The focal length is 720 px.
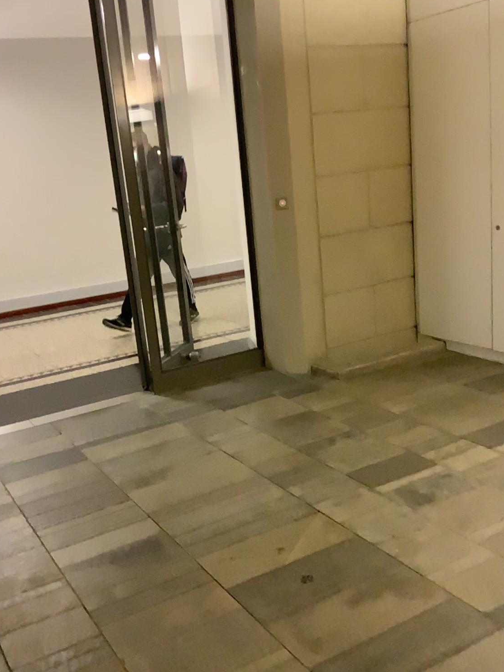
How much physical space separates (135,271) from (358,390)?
1.64 m

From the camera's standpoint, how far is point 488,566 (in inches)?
102

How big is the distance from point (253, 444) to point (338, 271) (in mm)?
1582

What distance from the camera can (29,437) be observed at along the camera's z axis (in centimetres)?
427

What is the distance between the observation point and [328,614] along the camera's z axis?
2.40 m

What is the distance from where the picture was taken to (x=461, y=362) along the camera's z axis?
500cm

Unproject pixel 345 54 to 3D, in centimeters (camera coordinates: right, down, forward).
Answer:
(61, -184, 476)

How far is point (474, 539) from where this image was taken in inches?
109

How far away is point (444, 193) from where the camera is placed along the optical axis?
193 inches

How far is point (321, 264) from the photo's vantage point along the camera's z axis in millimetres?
4887

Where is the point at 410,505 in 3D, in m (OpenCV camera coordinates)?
(0.67, 0.72, 3.08)

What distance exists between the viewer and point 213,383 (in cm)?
493

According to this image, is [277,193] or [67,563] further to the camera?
[277,193]

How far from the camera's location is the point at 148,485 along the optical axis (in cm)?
351

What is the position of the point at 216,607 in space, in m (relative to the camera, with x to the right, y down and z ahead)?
(-0.12, 0.94, 2.48)

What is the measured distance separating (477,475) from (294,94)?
2630 millimetres

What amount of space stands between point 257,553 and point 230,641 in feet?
1.74

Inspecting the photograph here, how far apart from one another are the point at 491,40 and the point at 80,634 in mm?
3911

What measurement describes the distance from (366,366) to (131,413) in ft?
5.33
